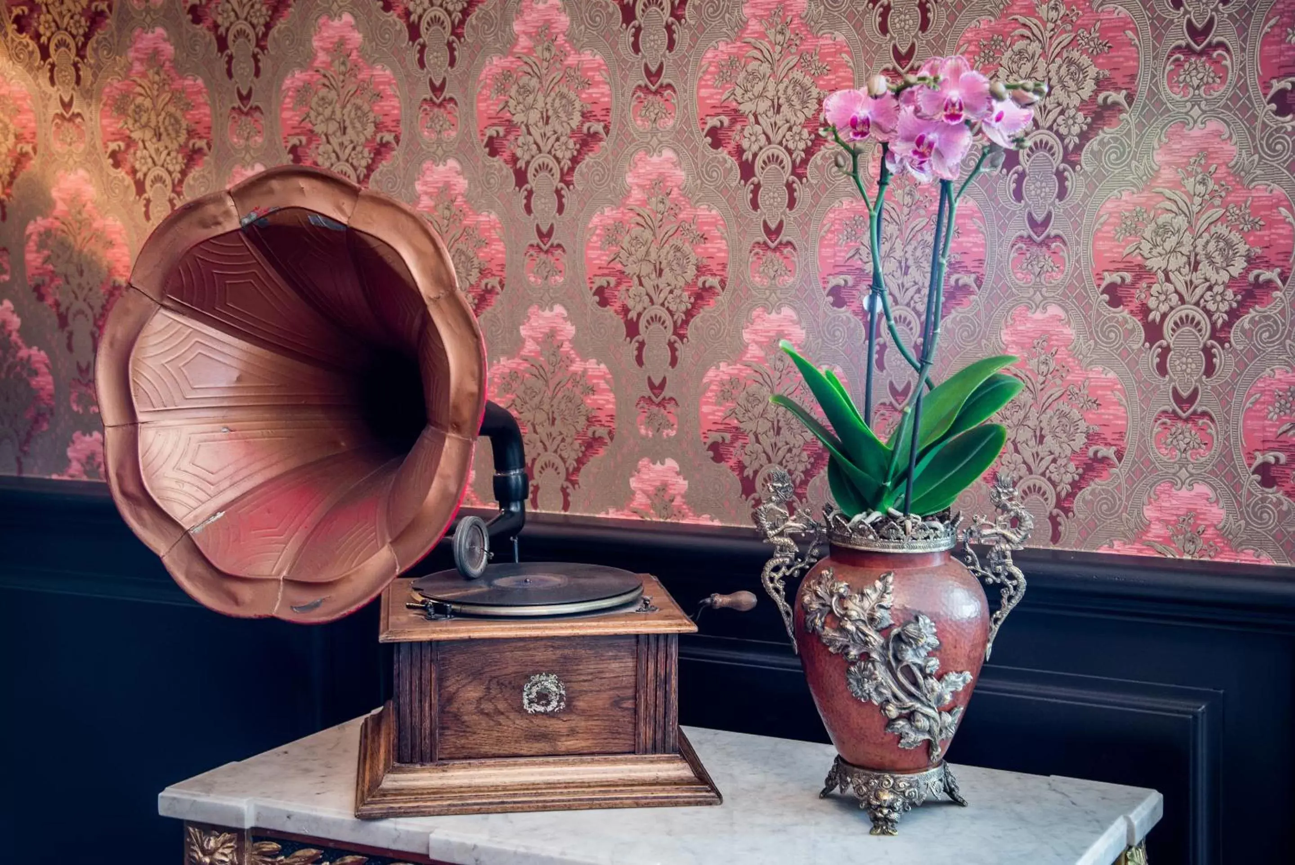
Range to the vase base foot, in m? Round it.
Depth: 1.8 m.

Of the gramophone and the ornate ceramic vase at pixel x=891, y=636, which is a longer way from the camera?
It would be the gramophone.

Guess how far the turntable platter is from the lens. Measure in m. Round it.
2.0 m or so.

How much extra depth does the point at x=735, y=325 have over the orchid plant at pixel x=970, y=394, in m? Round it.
I'd say 0.4 m.

